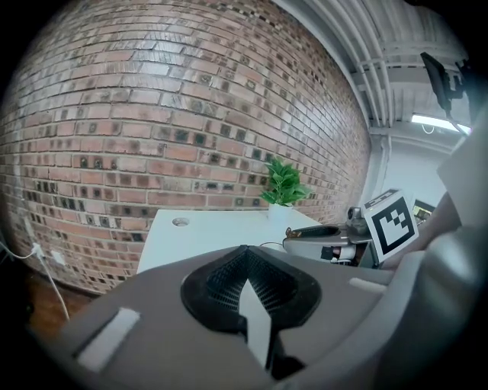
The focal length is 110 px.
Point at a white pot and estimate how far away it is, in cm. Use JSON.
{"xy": [278, 214], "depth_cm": 48.0}
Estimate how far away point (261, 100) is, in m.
0.44
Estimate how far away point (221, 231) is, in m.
0.37
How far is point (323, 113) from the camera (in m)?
0.66
